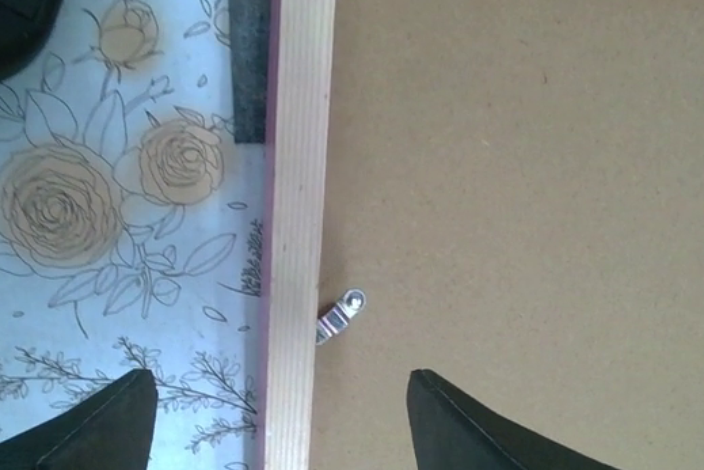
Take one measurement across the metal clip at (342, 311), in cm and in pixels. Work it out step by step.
Actual size: about 2.3 cm
Edge pixels: (316, 338), (362, 292)
Size in pixels = sqrt((362 - 316)^2 + (338 - 292)^2) = 65 px
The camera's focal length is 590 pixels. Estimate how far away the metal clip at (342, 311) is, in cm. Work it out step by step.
Depth = focal length * actual size / size in pixels = 590 * 2.3 / 65 = 20.9 cm
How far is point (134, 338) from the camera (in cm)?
19.6
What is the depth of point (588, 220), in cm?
21.3
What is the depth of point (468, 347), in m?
0.219
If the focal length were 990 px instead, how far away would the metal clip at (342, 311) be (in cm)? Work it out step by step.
Depth = focal length * actual size / size in pixels = 990 * 2.3 / 65 = 35.0 cm
